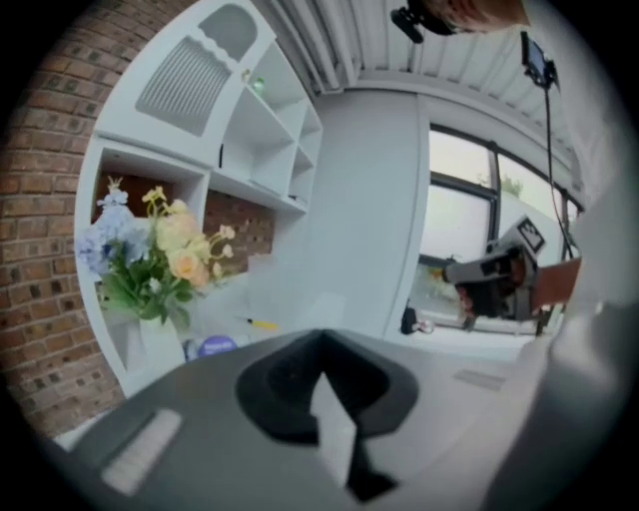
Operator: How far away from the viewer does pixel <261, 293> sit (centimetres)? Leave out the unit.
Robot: 57
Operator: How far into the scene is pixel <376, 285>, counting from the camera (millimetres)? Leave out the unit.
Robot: 1180
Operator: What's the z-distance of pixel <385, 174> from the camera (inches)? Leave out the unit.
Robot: 42
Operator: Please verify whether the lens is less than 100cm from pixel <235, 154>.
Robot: Yes
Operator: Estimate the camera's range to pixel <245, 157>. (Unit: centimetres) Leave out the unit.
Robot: 65
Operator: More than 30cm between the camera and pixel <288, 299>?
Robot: Yes
